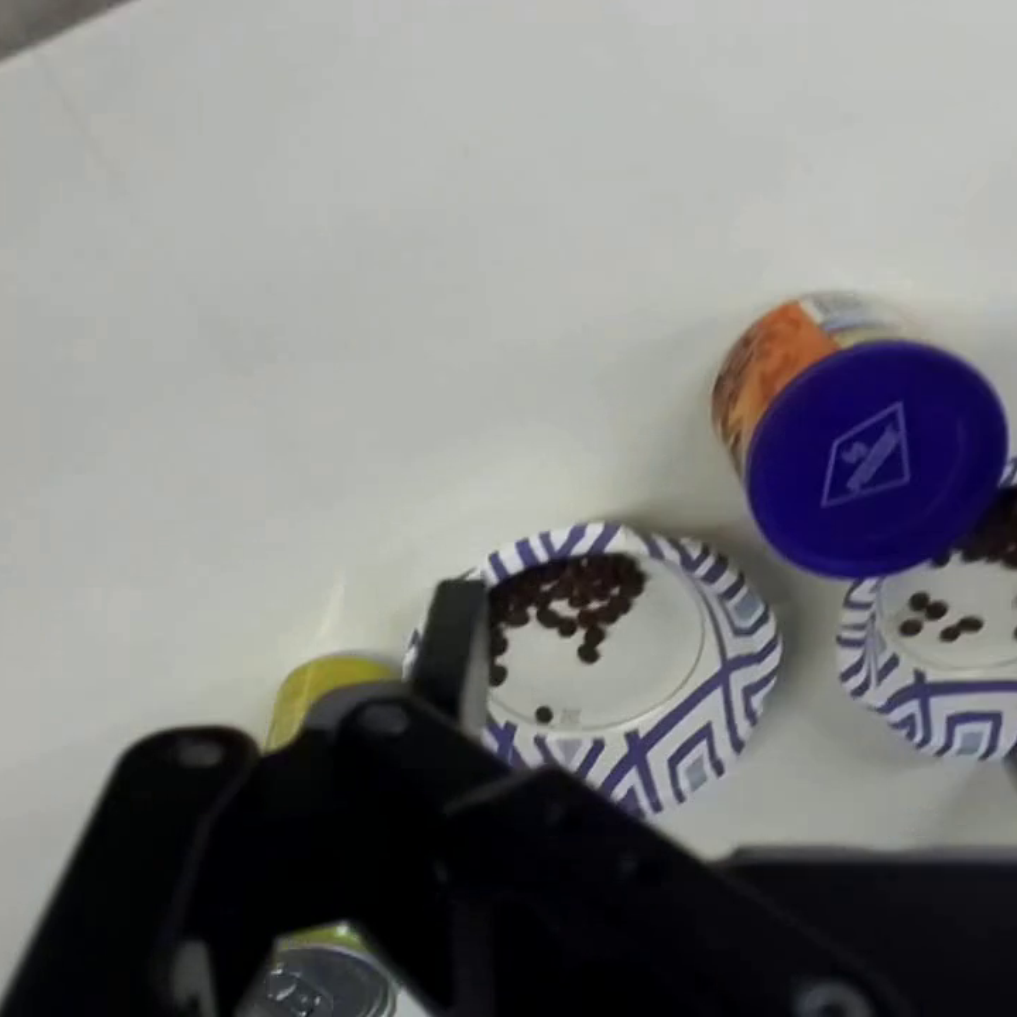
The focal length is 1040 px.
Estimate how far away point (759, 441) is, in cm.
33.4
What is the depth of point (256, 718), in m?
0.444
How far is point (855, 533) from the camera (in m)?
0.352
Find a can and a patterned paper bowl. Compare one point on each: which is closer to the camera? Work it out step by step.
Can: at (858, 414), depth ≈ 33.1 cm
Patterned paper bowl: at (951, 690), depth ≈ 45.8 cm
Compare the depths: 33.1 < 45.8
Closer: can
